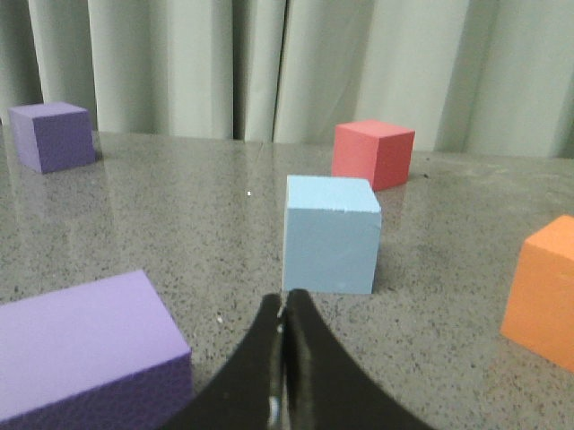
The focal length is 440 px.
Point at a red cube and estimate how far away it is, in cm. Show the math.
Pixel: (373, 150)
Edges: (334, 148), (410, 161)
Apparent size = √((410 − 334)² + (161 − 148)²) = 77 px
True size ≈ 8.4 cm
Distance from the camera = focal length × true size / apparent size = 440 × 8.4 / 77 = 48.0 cm
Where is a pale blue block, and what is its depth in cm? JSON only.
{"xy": [334, 219], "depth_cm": 27.3}
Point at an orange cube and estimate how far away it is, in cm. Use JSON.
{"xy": [539, 318], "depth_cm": 24.2}
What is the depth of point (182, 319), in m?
0.26
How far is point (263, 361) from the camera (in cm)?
8.0
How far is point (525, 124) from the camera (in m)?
0.63
